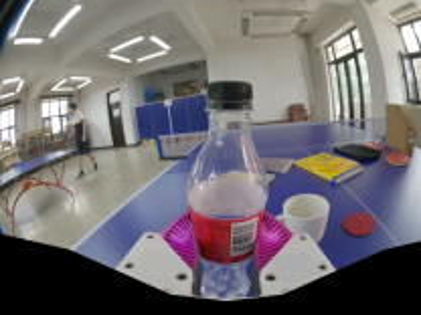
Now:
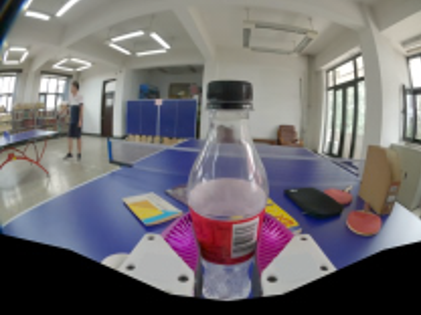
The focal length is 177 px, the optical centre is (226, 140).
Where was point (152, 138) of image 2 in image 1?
[168, 138]
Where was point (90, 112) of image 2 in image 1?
[97, 126]
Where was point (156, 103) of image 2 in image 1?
[166, 104]
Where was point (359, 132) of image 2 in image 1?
[366, 100]
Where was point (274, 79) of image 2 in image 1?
[276, 62]
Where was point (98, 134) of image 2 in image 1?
[110, 145]
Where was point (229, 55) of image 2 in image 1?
[229, 46]
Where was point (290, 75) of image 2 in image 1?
[291, 56]
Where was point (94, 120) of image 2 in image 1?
[103, 133]
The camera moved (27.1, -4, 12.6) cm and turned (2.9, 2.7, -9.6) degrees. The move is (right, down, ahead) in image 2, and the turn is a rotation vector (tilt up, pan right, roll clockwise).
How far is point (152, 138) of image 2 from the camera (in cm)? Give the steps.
Match in image 1: (168, 138)
Lens distortion: too large to triangulate
Depth by eye ≈ 650.4 cm
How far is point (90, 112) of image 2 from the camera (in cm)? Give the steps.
Match in image 1: (97, 126)
Lens distortion: too large to triangulate
Depth by eye ≈ 710.1 cm
